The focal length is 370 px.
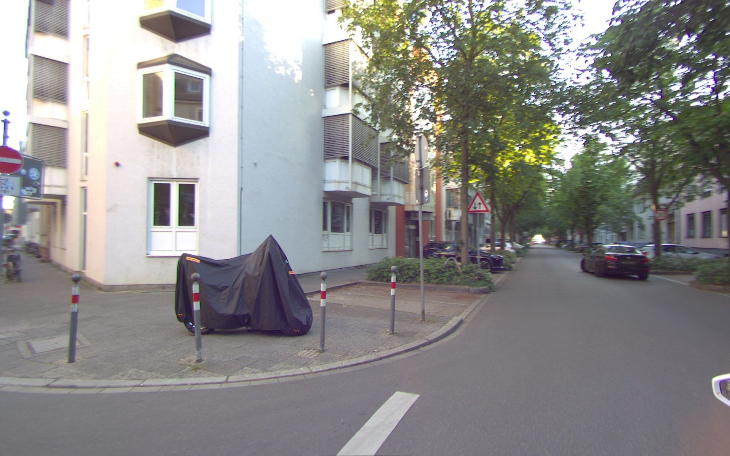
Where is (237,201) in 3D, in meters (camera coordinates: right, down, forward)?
(-3.81, -0.82, 10.89)

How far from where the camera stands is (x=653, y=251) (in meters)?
20.0

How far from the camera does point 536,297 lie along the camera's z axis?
9917 mm

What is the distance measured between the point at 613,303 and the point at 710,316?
181 centimetres

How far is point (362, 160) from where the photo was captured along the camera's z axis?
52.9 ft

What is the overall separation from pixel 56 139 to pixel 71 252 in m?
5.52

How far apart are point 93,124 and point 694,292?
18794mm

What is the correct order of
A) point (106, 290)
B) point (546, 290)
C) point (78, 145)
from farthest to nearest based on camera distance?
point (78, 145)
point (546, 290)
point (106, 290)

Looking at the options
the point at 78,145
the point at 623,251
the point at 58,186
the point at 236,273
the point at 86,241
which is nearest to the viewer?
the point at 236,273

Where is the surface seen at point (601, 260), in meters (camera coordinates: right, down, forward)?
(9.92, 1.19, 15.90)

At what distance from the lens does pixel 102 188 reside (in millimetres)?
10152

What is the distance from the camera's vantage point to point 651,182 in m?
19.9

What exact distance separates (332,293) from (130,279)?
559cm

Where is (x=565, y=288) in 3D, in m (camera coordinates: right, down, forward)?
(6.15, 1.74, 11.63)

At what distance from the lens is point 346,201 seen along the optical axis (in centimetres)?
1751

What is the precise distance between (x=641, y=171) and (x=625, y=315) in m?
17.8

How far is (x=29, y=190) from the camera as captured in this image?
6282 millimetres

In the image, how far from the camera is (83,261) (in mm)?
12410

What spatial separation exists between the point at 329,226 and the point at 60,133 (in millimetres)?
12651

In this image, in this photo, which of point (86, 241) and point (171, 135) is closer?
point (171, 135)

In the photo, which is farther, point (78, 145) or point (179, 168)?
point (78, 145)

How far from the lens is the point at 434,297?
993 cm

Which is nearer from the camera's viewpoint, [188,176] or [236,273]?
[236,273]
